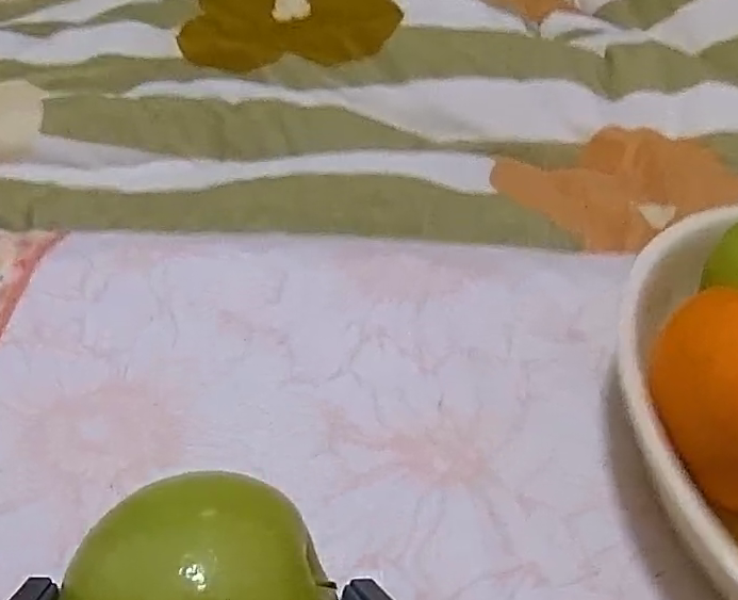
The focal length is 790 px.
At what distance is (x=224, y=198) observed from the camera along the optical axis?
0.655m

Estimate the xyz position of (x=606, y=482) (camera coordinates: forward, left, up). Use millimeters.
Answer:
(227, -72, -51)

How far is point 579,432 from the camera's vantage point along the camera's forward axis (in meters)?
0.240

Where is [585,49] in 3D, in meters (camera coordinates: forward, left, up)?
(0.800, -0.237, 0.267)

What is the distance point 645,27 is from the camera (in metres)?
0.987

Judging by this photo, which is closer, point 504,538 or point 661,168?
point 504,538

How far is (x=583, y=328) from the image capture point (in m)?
0.276

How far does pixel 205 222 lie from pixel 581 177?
0.329 metres

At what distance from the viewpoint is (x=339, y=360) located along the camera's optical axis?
26.1 centimetres

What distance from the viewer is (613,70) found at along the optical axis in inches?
30.80

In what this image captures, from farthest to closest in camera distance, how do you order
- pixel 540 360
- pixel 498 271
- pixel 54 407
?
pixel 498 271
pixel 540 360
pixel 54 407

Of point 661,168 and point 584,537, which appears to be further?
point 661,168

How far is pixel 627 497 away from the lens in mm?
222

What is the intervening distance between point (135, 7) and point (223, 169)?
379mm

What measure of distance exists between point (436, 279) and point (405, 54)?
0.543 meters

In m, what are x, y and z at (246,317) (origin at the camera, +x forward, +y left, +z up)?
(0.276, 0.043, -0.006)

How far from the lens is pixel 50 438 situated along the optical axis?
23.2 cm

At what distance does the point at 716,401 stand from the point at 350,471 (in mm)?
105

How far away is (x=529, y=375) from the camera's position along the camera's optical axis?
25.8cm

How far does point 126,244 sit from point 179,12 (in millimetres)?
686

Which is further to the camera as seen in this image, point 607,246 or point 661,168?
point 661,168

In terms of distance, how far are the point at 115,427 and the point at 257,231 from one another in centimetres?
39.8

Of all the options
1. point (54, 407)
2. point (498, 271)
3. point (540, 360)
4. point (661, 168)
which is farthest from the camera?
point (661, 168)
